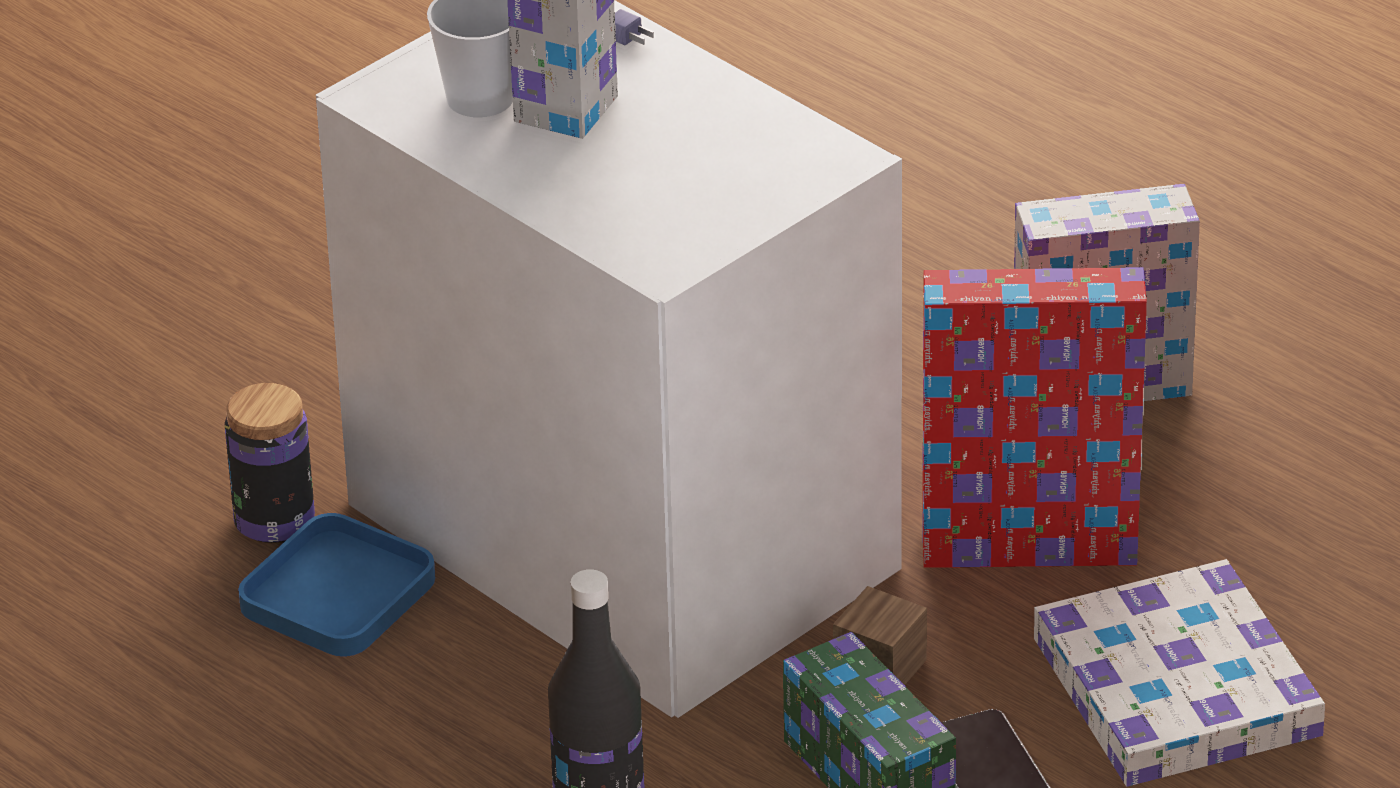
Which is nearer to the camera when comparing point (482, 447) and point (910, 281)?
point (482, 447)

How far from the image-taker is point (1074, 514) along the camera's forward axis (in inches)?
187.29

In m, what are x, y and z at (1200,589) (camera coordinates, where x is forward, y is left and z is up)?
(4.707, -0.439, -0.171)

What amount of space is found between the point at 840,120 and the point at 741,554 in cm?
85.5

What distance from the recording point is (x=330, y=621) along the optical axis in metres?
4.753

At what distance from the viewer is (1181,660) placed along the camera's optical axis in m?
4.633

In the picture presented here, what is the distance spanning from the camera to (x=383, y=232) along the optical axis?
4.629m

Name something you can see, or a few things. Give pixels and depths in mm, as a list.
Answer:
- tray [337, 584]: 4793 mm
- cube [888, 630]: 4639 mm

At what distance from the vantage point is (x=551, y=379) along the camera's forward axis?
4.540m

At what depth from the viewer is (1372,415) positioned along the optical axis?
495.6cm

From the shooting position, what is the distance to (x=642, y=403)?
445.4 cm

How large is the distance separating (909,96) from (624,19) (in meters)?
0.768

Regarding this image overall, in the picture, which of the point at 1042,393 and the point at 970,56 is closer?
the point at 1042,393

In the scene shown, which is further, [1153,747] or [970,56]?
[970,56]

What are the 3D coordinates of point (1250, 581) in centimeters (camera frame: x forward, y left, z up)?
(477.3, -48.9, -16.7)

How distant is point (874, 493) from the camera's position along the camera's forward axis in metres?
4.713

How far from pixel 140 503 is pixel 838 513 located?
665mm

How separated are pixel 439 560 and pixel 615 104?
481 mm
